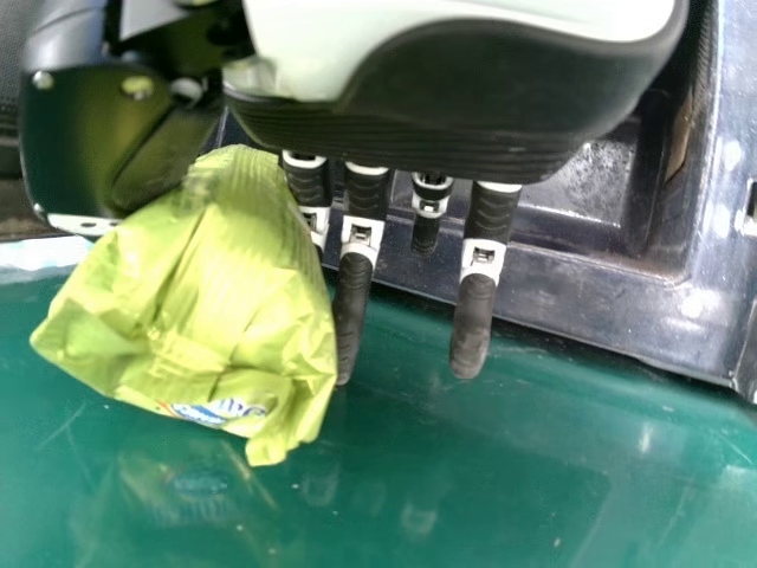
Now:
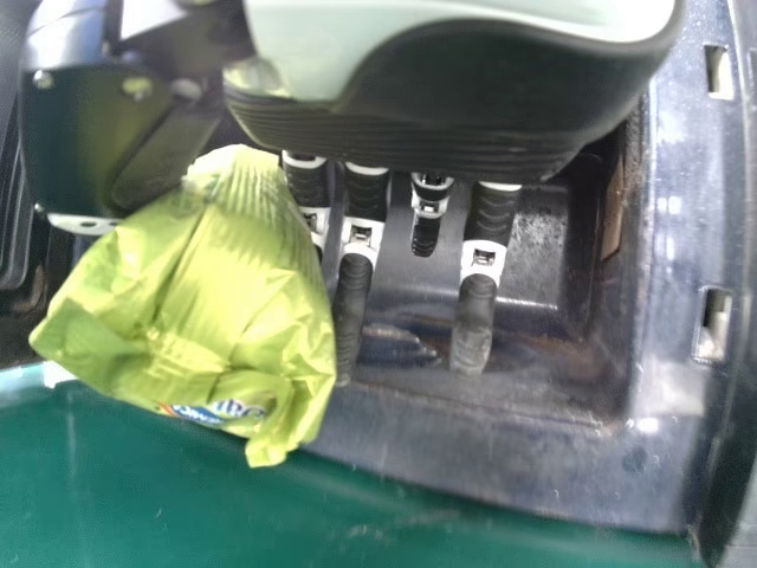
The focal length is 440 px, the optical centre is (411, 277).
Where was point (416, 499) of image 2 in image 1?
[512, 338]
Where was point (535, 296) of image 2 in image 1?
[600, 214]
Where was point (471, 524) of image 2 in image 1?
[557, 357]
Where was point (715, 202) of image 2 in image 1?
out of view
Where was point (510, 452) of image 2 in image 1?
[596, 294]
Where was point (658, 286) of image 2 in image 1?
[716, 175]
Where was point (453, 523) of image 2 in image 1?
[544, 354]
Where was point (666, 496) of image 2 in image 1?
[714, 343]
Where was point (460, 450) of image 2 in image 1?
[556, 291]
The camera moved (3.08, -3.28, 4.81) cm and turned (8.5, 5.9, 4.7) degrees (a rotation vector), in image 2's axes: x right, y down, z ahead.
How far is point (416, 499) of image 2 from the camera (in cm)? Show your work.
In image 1: (512, 338)
Lens distortion: too large to triangulate
Estimated depth ≈ 17.3 cm
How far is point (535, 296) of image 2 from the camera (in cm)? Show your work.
In image 1: (600, 214)
Lens distortion: too large to triangulate
Estimated depth ≈ 43.2 cm
